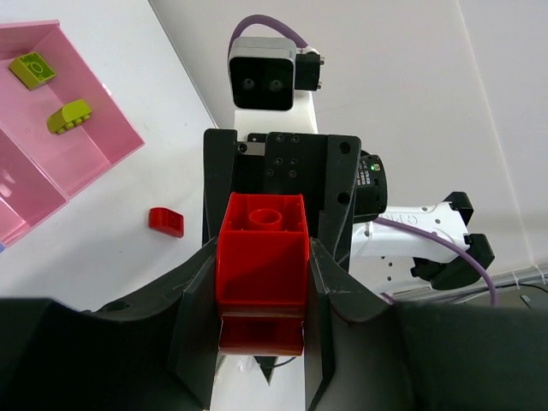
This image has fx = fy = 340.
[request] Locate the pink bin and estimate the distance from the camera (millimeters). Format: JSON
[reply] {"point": [103, 137], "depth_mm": 451}
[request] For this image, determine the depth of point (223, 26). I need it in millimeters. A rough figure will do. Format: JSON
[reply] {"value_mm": 762}
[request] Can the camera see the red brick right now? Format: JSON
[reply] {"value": true}
